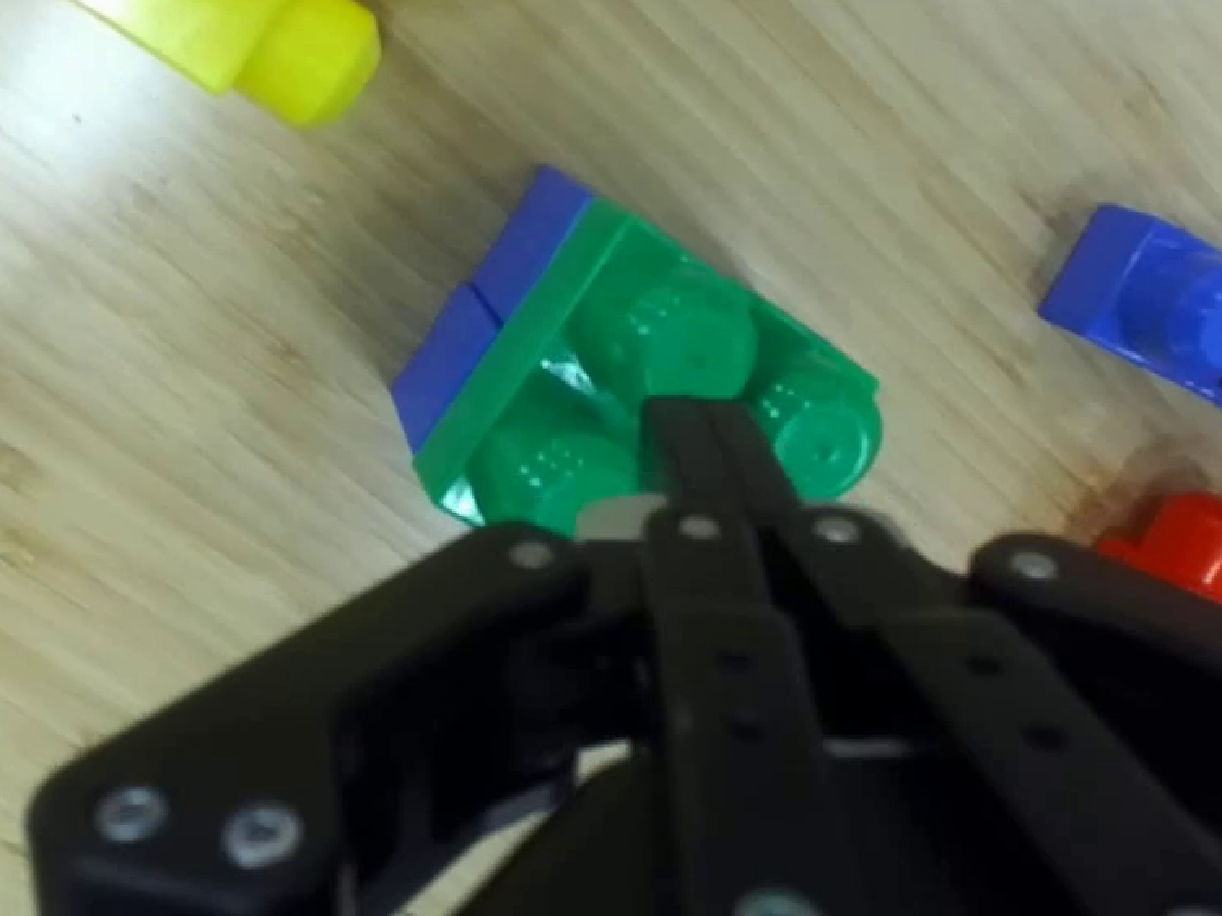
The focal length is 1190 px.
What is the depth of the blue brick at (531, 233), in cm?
23.6
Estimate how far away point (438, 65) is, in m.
0.251
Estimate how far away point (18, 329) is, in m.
0.253
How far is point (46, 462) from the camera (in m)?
0.264
